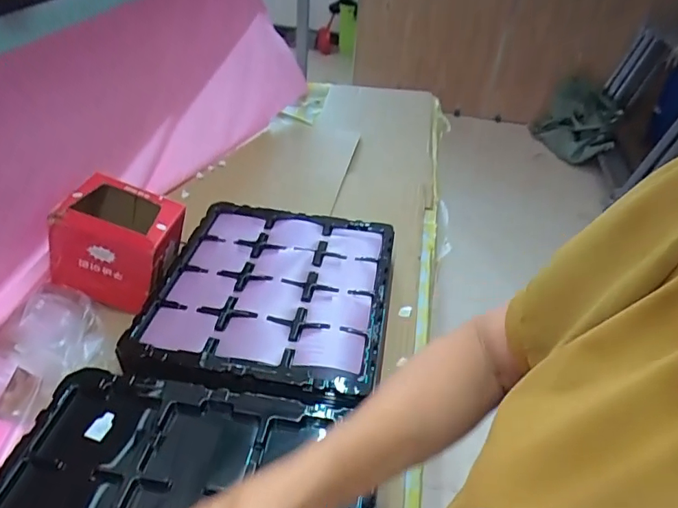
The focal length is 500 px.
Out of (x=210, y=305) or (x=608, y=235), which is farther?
(x=210, y=305)

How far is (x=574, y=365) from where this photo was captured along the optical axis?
0.25 metres

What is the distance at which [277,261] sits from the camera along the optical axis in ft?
2.62

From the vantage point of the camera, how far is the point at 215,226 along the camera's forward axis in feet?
2.80

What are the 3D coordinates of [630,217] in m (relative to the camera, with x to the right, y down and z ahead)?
(0.153, -0.019, 0.260)

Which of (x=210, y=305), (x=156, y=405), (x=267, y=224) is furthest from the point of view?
(x=267, y=224)

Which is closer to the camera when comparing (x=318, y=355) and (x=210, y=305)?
(x=318, y=355)

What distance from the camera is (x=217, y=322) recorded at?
69.3 centimetres

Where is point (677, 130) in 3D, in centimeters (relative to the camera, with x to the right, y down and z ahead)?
(145.7, -53.0, 213.6)

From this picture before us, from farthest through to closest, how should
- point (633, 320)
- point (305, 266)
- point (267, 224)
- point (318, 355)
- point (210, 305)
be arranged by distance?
point (267, 224) → point (305, 266) → point (210, 305) → point (318, 355) → point (633, 320)

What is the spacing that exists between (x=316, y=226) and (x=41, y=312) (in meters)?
0.43

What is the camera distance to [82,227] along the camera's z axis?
68.9cm

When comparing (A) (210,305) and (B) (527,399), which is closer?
(B) (527,399)

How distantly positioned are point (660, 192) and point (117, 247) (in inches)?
25.96

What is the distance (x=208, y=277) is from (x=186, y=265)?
1.60 inches

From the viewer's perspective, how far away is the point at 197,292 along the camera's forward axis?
740 mm

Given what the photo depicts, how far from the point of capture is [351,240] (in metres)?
0.86

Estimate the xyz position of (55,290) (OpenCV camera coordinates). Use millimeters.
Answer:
(-414, 54, 726)

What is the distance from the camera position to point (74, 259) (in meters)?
0.73

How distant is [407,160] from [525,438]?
1068 mm

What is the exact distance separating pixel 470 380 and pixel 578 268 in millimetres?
132

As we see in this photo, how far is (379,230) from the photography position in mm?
870

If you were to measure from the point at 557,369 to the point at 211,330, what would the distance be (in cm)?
51.6
